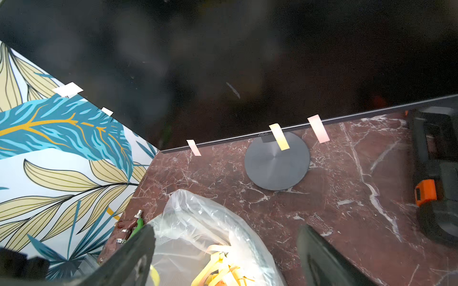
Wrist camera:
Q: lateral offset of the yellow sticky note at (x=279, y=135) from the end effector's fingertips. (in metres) About 0.117m to the right.
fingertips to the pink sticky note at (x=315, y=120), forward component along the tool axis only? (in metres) About 0.236m, forward only.
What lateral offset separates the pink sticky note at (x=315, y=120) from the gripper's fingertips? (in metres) 0.175m to the right, more or less.
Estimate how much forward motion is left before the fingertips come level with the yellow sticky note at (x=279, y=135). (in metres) 0.263m ahead.
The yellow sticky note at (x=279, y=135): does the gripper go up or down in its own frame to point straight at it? Move down.
